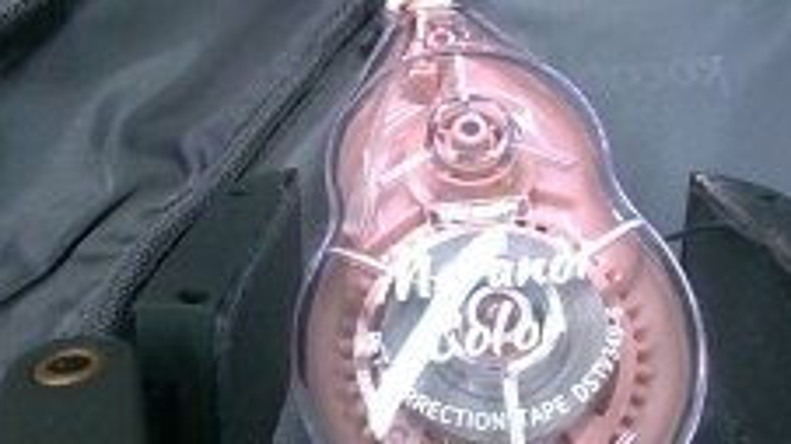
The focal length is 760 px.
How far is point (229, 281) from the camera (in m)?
0.07
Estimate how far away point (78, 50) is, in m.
0.12
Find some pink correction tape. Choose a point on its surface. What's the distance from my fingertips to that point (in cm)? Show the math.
Where the fingertips would meet: pixel (495, 243), depth: about 11.4 cm
Pink correction tape: pixel (498, 340), depth: about 7.8 cm
Forward = object depth - fingertip depth = 7.8 - 11.4 = -3.6 cm
Right of the fingertips: about -0.3 cm
Down from the fingertips: about 0.8 cm
Total distance = sqrt(forward^2 + right^2 + down^2) = sqrt((-3.6)^2 + (-0.3)^2 + 0.8^2) = 3.7 cm
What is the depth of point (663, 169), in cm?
12.7
